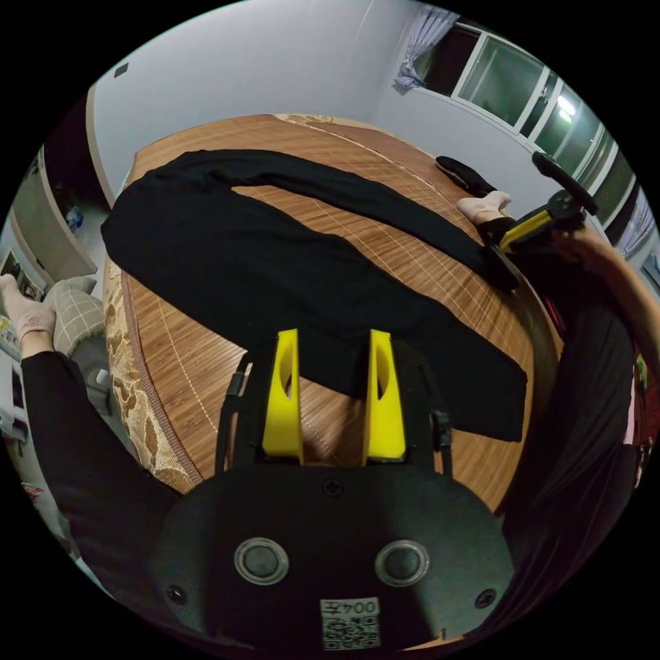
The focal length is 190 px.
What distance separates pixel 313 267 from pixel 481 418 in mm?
346

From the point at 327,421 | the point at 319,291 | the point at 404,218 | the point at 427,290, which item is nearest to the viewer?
the point at 327,421

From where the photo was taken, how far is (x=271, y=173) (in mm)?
328

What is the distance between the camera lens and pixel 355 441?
0.19m

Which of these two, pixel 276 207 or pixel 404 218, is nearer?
pixel 276 207

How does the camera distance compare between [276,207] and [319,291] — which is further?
[276,207]

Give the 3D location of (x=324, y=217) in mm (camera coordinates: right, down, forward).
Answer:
(-13, -224, 329)

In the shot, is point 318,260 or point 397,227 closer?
point 318,260

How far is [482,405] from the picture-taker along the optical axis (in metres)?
0.24

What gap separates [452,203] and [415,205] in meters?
0.28

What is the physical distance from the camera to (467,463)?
20.4 cm

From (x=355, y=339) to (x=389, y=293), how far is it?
0.331 ft

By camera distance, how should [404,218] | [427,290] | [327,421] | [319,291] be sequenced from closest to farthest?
[327,421]
[319,291]
[427,290]
[404,218]

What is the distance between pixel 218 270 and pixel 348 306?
18.3 centimetres

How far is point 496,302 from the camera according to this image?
365 mm

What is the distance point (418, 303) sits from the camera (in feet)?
0.94

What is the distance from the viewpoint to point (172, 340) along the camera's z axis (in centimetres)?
18.2

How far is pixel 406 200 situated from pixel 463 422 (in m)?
0.53

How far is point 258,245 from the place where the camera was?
25.8cm

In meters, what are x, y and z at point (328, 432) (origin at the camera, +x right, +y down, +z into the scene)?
(-0.003, 0.101, 0.187)

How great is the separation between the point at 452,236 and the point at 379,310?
1.189ft

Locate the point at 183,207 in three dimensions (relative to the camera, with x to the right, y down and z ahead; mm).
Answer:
(-288, -247, 260)

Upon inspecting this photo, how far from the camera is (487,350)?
28.7 cm
